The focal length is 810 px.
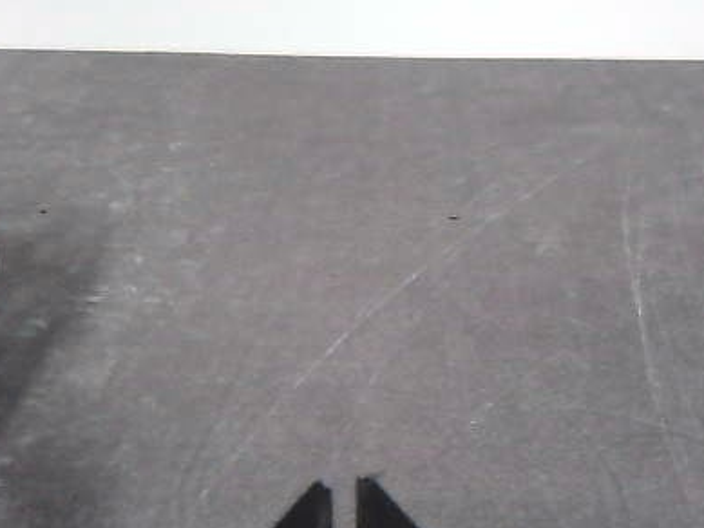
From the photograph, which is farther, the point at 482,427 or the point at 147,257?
the point at 147,257

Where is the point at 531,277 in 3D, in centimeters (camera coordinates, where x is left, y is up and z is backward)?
(-8.7, -0.7, -39.8)

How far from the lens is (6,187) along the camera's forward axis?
0.466m

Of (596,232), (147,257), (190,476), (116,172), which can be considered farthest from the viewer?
(116,172)

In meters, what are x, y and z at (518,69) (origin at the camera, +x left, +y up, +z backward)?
(-0.134, 0.157, -0.673)

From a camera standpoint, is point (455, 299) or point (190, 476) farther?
point (455, 299)

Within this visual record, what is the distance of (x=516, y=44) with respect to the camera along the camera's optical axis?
68.5cm

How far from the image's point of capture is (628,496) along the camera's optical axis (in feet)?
0.908

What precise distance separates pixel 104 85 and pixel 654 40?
17.23 inches

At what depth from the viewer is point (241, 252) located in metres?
0.412

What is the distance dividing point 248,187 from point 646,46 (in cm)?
38.9

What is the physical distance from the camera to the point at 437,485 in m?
0.278

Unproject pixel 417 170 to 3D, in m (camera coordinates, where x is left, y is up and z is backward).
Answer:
(-0.039, 0.056, -0.500)

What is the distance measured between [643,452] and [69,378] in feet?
0.726

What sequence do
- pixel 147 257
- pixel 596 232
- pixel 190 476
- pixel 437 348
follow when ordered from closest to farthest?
pixel 190 476 < pixel 437 348 < pixel 147 257 < pixel 596 232

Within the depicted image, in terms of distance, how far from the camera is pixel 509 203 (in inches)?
18.34

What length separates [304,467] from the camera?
0.283 metres

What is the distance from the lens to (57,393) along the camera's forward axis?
0.314m

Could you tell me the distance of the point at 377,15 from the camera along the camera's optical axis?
0.674 meters

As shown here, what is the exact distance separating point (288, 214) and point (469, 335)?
14.0cm

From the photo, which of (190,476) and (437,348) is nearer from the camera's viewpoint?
(190,476)

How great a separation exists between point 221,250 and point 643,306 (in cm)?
20.5

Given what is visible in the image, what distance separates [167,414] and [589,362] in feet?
0.568
